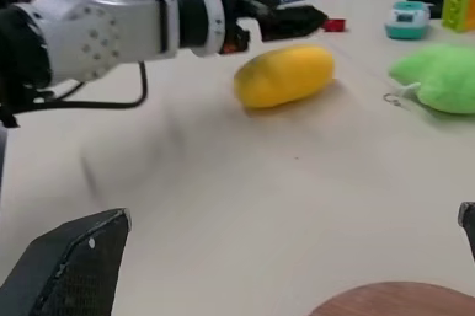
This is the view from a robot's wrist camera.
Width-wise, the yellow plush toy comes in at 0.054m.
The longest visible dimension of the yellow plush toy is 0.107m.
